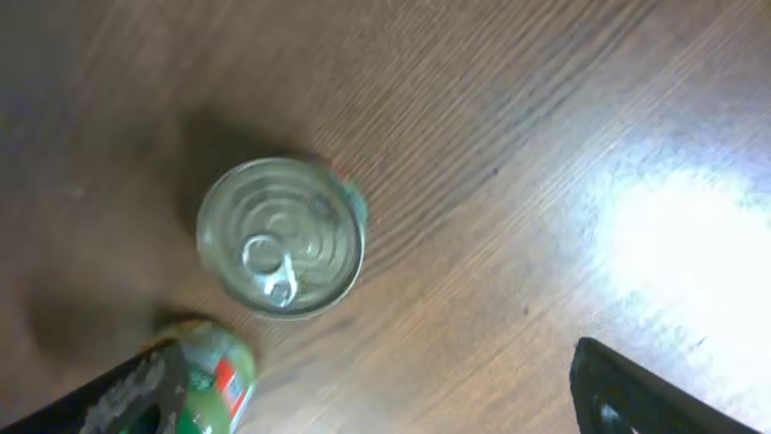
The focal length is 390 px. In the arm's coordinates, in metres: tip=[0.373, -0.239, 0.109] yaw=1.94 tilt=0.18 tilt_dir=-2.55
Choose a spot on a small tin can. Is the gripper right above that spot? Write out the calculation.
Small tin can: at (282, 215)
Spot straight below the gripper: (392, 227)
Gap right in the picture ≈ -0.049 m
Gap up in the picture ≈ 0.014 m
Picture right, in the arm's axes = (cos(yaw), sin(yaw)) = (cos(1.94), sin(1.94)) = (-0.361, 0.933)
Picture up, in the arm's axes = (-sin(yaw), cos(yaw)) = (-0.933, -0.361)
Move = gap right · picture right + gap up · picture up = -0.049 · (-0.361, 0.933) + 0.014 · (-0.933, -0.361) = (0.005, -0.051) m
New position = tip + move = (0.373, -0.239) + (0.005, -0.051) = (0.378, -0.290) m
Length of the move = √(0.005² + (-0.051)²) = 0.051 m
Lined up (within 0.02 m)? 0.051 ≥ 0.02, so no
